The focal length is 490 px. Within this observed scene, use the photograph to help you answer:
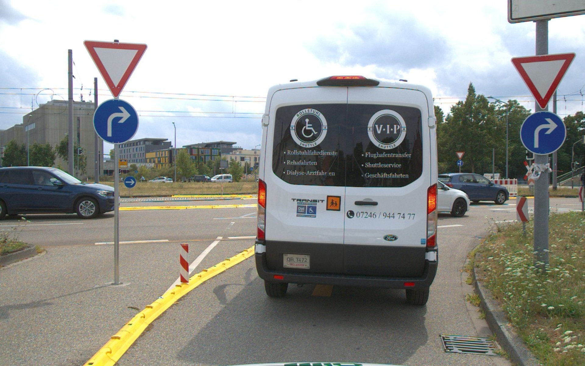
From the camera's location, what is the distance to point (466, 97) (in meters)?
61.4

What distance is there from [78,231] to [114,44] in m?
7.30

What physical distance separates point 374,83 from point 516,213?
15.7 meters

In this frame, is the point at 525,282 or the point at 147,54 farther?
the point at 147,54

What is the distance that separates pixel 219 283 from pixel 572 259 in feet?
17.3

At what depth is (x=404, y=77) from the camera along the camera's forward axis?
203 inches

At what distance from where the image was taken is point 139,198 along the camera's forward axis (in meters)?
24.3

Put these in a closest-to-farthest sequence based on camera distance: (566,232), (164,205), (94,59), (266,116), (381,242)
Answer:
(381,242), (266,116), (94,59), (566,232), (164,205)

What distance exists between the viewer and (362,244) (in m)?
5.05

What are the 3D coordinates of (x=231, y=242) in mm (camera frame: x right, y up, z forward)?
(-1465, -1312, 10958)

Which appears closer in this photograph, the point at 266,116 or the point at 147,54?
the point at 266,116

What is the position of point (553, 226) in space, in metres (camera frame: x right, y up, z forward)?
(6.06, -1.04, 11.64)

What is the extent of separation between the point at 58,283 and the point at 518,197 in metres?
27.3

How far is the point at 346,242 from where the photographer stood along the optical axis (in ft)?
16.6

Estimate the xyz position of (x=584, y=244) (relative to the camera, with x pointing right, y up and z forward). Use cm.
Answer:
(521, -111, 891)

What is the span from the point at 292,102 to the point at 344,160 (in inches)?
31.7

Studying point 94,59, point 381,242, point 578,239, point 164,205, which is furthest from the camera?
point 164,205

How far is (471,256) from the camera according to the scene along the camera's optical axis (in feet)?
30.6

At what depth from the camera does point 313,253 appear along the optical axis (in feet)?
17.0

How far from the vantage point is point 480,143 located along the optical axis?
196ft

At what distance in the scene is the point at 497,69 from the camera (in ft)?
23.5

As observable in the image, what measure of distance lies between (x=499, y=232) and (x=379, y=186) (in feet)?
23.5

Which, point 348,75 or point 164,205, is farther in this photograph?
point 164,205
